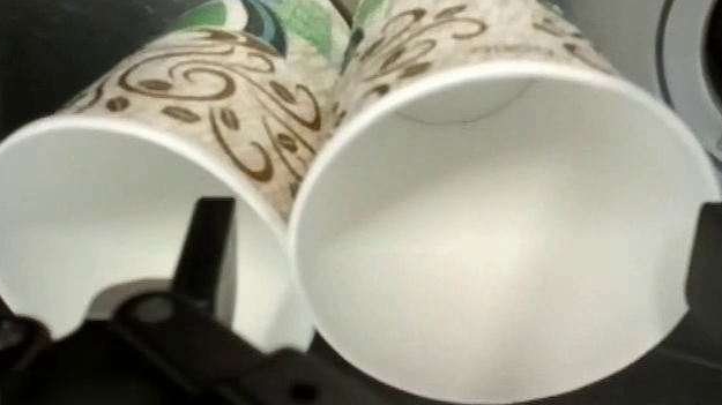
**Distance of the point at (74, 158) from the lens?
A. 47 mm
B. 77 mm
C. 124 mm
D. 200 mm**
D

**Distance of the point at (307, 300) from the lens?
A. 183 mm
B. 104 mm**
A

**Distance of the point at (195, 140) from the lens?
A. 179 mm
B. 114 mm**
A

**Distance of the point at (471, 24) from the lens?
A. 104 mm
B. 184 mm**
B

